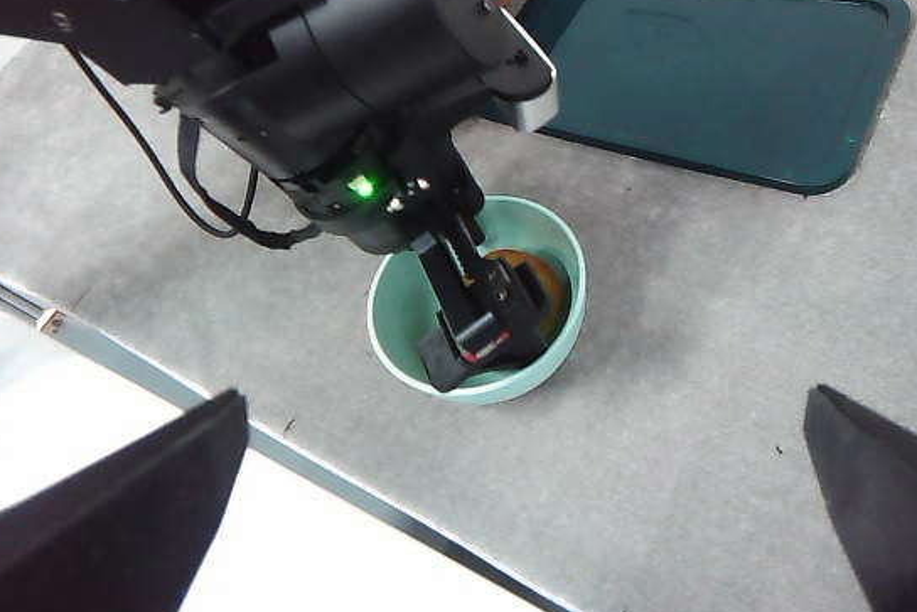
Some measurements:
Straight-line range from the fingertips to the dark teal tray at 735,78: 41.7 cm.
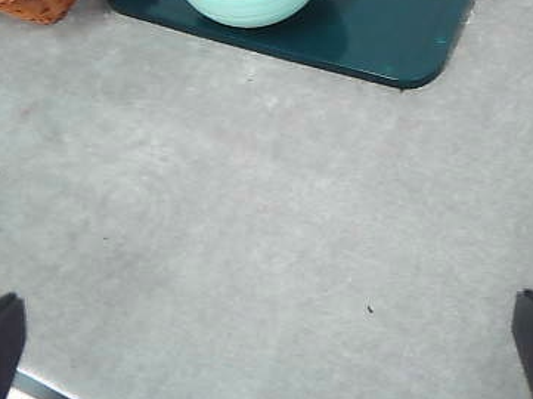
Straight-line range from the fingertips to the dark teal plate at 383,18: 37.2 cm.
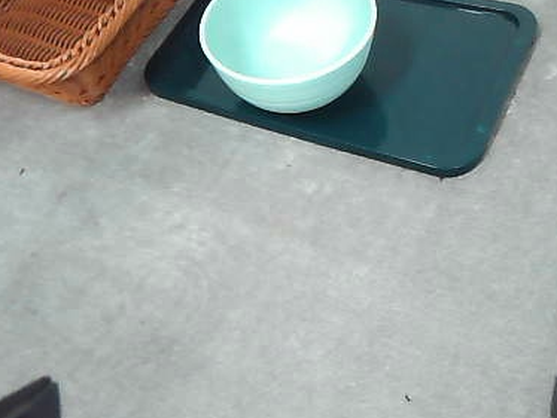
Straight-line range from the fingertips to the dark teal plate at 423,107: 37.1 cm.
